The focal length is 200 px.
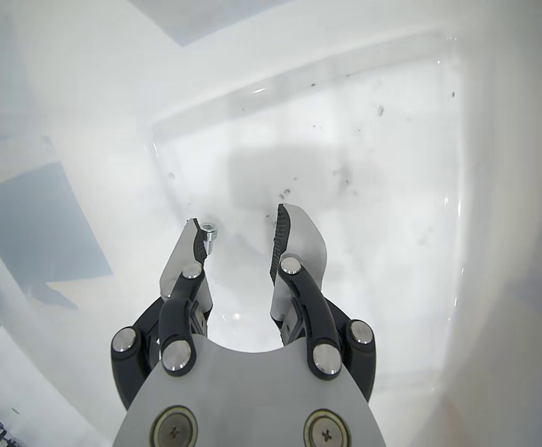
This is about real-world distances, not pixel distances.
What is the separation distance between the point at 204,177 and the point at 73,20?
0.113 m

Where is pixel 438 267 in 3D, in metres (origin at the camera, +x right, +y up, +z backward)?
(0.124, -0.030, -0.130)

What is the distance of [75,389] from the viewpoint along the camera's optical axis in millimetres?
268

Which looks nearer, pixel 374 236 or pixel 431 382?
pixel 374 236

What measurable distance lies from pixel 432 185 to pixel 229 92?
0.127 m

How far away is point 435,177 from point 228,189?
123 millimetres

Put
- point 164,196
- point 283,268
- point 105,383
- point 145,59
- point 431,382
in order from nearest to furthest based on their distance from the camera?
point 283,268 → point 145,59 → point 164,196 → point 431,382 → point 105,383

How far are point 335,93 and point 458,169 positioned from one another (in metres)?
0.083

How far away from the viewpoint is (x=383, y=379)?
0.177 m

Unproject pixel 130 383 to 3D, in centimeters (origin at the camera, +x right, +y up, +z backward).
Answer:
(-3.8, -4.9, -6.1)

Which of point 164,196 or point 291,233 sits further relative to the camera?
point 164,196

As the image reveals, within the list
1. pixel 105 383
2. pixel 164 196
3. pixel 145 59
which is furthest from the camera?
pixel 105 383

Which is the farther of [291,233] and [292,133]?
[292,133]

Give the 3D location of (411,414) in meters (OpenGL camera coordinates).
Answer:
(0.163, -0.198, -0.192)

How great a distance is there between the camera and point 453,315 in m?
0.141

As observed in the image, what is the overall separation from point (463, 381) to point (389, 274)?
14.7cm

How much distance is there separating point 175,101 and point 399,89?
12.0 cm

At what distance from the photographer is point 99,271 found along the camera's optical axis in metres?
0.171

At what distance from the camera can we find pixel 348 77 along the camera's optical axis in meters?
0.097

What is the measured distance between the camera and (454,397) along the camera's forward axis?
17.3cm

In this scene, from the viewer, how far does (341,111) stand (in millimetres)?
103

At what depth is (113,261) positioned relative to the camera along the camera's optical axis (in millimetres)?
166

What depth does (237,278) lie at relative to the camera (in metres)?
0.156
